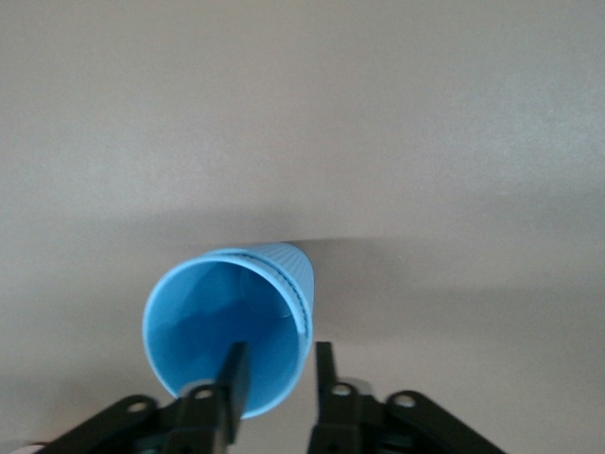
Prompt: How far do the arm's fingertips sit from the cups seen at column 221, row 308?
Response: The cups seen at column 221, row 308 is 3.9 in away.

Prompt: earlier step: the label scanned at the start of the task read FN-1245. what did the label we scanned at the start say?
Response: the label read FN-1245.

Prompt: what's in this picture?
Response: a blue cup with a ribbed outside sits on a plain greyish surface, with the black fingers of a gripper at the bottom of the view.

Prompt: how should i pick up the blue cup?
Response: grip it gently so it doesn't get squashed

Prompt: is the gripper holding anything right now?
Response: doesn't look like it, the fingers are open

